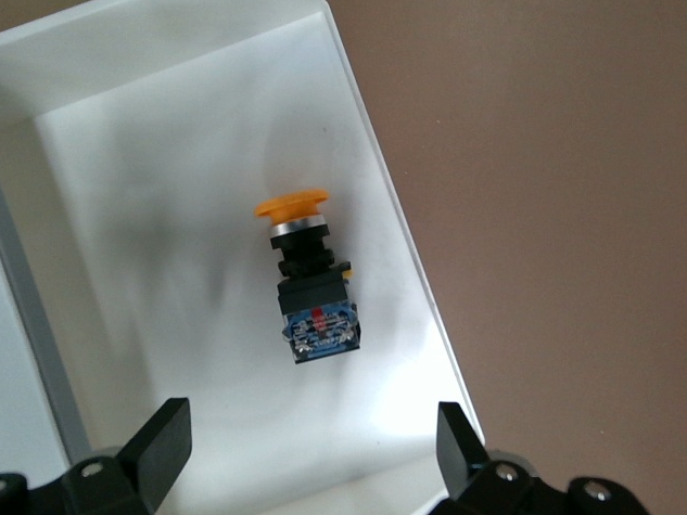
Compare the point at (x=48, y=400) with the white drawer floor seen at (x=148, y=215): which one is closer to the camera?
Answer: the point at (x=48, y=400)
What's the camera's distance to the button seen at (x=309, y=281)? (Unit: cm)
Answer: 20 centimeters
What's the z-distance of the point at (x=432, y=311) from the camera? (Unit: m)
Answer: 0.22 meters
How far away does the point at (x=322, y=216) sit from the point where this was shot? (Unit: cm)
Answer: 21 centimeters
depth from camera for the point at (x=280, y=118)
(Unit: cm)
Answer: 23 centimeters
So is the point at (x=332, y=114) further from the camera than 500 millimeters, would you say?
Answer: no
